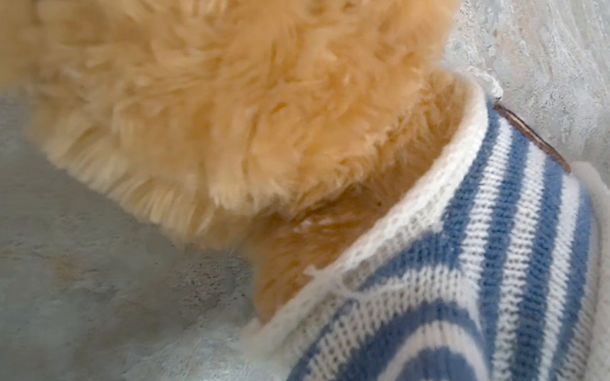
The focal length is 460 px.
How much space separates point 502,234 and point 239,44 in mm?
70

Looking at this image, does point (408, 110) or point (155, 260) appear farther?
point (155, 260)

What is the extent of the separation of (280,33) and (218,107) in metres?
0.019

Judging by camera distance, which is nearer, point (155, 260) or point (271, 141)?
point (271, 141)

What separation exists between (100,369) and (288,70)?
11.7 cm

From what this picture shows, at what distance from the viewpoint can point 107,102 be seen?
97 millimetres

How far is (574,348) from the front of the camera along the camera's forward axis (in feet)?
0.329

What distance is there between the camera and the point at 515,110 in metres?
0.264

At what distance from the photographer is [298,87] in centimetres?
9.8

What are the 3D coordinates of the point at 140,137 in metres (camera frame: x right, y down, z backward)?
(-0.031, -0.010, -0.098)

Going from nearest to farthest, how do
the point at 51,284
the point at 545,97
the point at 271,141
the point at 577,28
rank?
the point at 271,141 < the point at 51,284 < the point at 545,97 < the point at 577,28

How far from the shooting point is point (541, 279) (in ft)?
0.336

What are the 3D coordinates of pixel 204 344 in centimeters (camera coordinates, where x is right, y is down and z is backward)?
(-3.4, 5.2, -17.5)

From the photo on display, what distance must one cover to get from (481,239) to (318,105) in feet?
0.154

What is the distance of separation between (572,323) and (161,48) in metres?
0.107

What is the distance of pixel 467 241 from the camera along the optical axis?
10.0 cm

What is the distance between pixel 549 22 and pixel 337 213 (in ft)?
0.882

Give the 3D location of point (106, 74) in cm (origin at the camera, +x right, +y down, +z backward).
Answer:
(-3.5, -2.0, -9.5)

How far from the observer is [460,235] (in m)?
0.100

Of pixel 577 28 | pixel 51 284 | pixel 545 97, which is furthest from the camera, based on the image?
pixel 577 28

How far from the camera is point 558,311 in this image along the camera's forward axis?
0.101m

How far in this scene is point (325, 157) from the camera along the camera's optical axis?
0.101m
